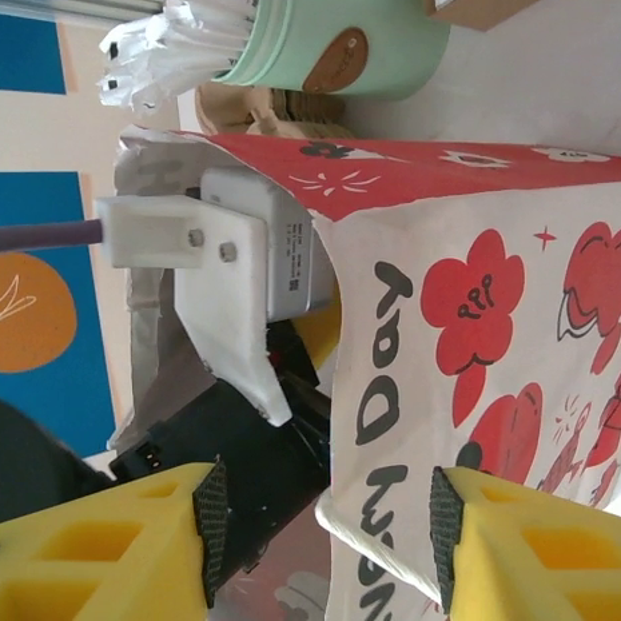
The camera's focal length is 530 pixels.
fingertip plane to the cardboard box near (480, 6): 29.3 centimeters
lateral gap from the jaws to the cardboard box: 9.1 centimeters to the right
